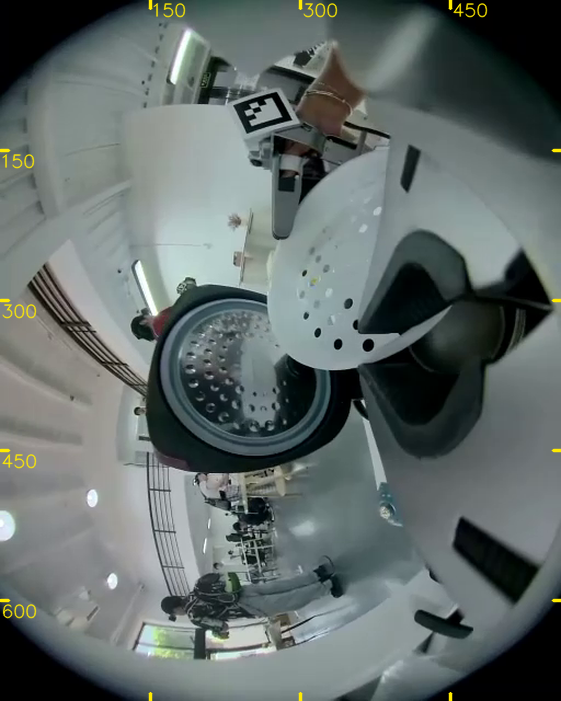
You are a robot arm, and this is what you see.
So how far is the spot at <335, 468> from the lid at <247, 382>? 153 cm.
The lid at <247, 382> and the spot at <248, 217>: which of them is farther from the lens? The spot at <248, 217>.
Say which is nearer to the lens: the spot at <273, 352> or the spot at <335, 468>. The spot at <273, 352>.
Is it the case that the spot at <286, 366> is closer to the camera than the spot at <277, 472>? Yes.
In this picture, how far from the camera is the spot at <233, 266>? 259 cm.
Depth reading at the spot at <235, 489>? 180 cm.
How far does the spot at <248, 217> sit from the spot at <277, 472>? 319 cm.
